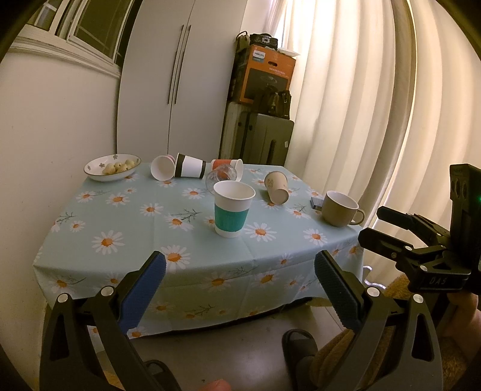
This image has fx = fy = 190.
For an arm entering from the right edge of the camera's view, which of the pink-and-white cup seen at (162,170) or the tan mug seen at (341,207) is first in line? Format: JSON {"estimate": "the tan mug"}
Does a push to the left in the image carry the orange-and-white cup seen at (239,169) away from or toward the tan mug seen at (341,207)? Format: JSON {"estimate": "away from"}
